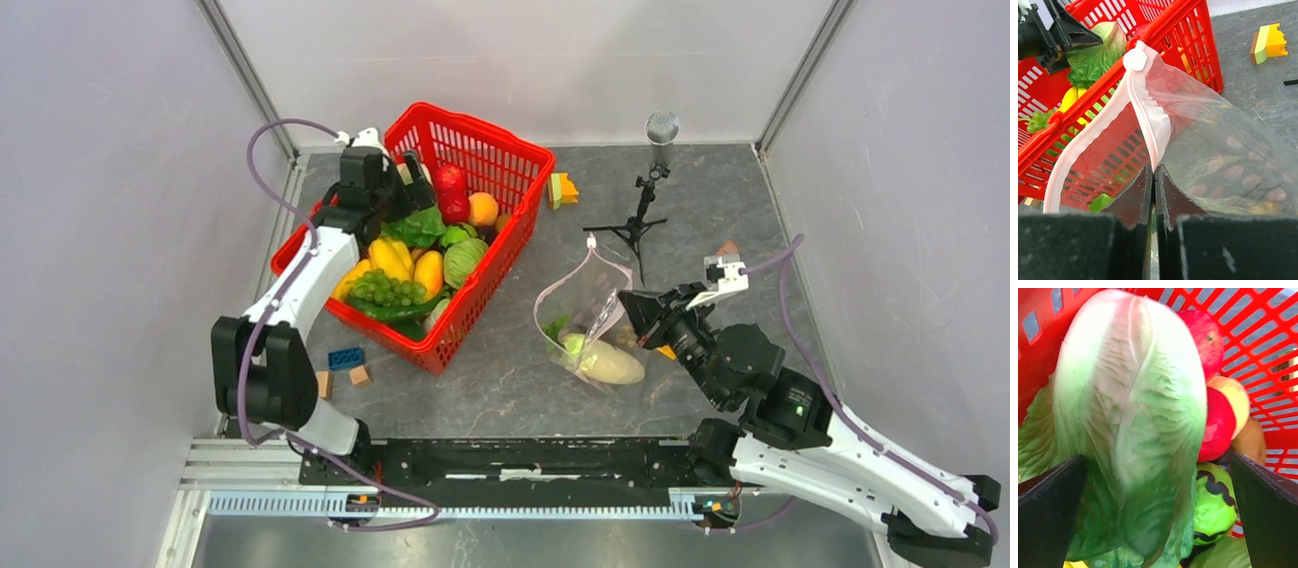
my fingertips and the round red fruit seen at (1217, 425), less than 6 cm apart? nope
Determine whether the leafy green lettuce seen at (1130, 422) is positioned to the right of the gripper in the frame. nope
How far is the leafy green lettuce seen at (1130, 422) from where the picture was taken (cm)? A rough figure will do. 13
